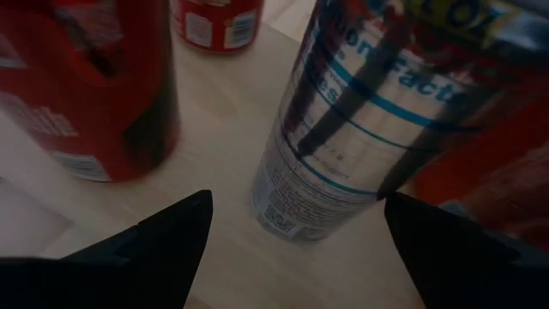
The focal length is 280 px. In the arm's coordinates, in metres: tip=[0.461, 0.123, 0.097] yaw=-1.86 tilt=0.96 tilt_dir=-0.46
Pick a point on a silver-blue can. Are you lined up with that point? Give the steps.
Silver-blue can: pixel (360, 112)
Going straight down, the gripper lands at: (302, 205)
Offset right in the image ≈ -0.002 m
Offset up in the image ≈ 0.002 m
Image right, in the arm's axes = (cos(yaw), sin(yaw)) = (cos(-1.86), sin(-1.86)) = (-0.285, -0.958)
Image up, in the arm's axes = (-sin(yaw), cos(yaw)) = (0.958, -0.285)
Move = offset right × image right + offset up × image up = -0.002 × (-0.285, -0.958) + 0.002 × (0.958, -0.285) = (0.002, 0.001) m
New position = tip + move = (0.461, 0.123) + (0.002, 0.001) = (0.463, 0.124) m
Distance to move = √(0.002² + 0.001²) = 0.002 m
Lined up (within 0.02 m)? 0.002 < 0.02, so yes
